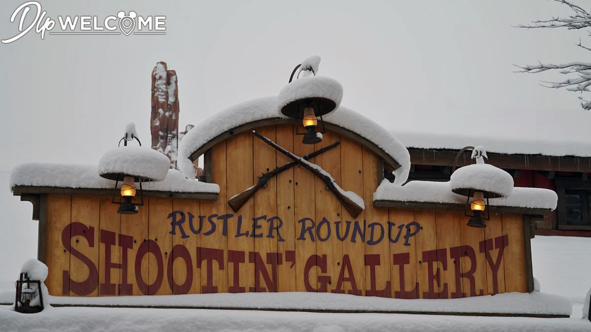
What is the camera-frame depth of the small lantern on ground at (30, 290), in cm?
585.5
